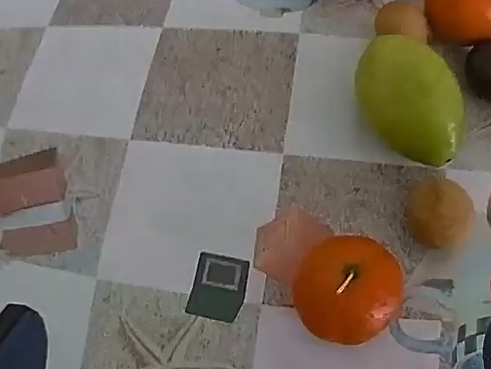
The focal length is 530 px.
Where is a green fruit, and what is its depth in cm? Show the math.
Pixel: (406, 86)
Opposite edges: (356, 70), (462, 123)
Span in pixels = sqrt((462 - 356)^2 + (123 - 70)^2) = 119 px
Physical span: about 4.4 cm
Depth = focal length * physical span / span in pixels = 530 * 4.4 / 119 = 19.6 cm
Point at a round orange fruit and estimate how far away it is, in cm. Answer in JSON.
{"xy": [463, 4], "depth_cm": 20.4}
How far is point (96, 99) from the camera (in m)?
0.23
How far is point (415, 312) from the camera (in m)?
0.18
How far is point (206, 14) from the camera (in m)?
0.25
